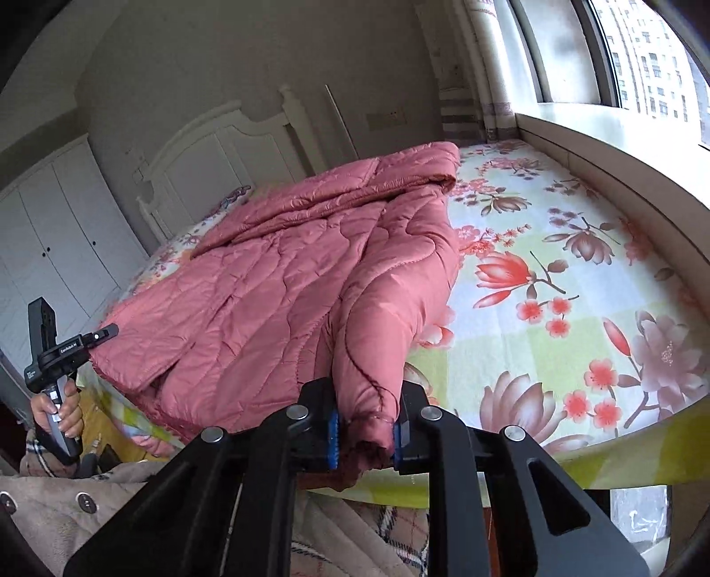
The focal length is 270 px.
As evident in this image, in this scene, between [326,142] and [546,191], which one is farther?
[326,142]

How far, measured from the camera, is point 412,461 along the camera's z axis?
66 mm

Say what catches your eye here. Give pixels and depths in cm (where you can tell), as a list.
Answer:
- sill (599, 133)
- floral sheet (555, 275): 17.3 cm

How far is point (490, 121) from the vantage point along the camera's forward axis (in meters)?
0.475

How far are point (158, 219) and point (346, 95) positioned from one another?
5.473 feet

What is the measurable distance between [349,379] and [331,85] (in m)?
1.362

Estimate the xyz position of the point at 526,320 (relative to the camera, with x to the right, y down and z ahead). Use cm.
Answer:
(11.5, 1.8, 15.8)

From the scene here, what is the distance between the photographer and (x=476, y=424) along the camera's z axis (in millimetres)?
123

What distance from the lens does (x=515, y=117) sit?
42.9cm

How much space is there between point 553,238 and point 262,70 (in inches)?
57.81

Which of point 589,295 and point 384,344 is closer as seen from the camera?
point 384,344

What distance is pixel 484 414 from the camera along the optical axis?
0.126 m

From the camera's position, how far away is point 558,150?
300 millimetres

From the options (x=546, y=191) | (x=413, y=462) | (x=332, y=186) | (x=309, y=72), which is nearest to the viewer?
(x=413, y=462)

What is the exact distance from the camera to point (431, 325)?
0.614 feet

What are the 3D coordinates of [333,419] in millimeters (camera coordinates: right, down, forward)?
(-8, 41, 82)

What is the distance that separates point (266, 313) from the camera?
0.243 m

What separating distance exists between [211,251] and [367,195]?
0.338m
